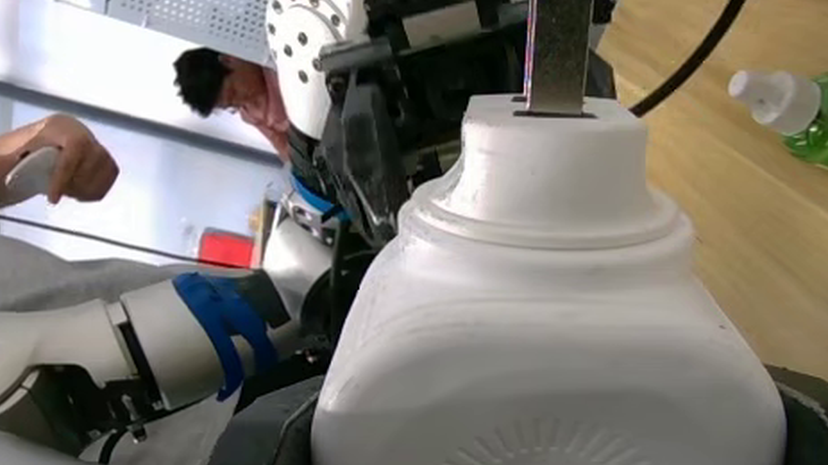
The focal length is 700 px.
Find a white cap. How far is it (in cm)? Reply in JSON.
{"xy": [782, 99], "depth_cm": 33.4}
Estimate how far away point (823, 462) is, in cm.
7.5
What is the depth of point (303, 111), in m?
0.314
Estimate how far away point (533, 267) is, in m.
0.077
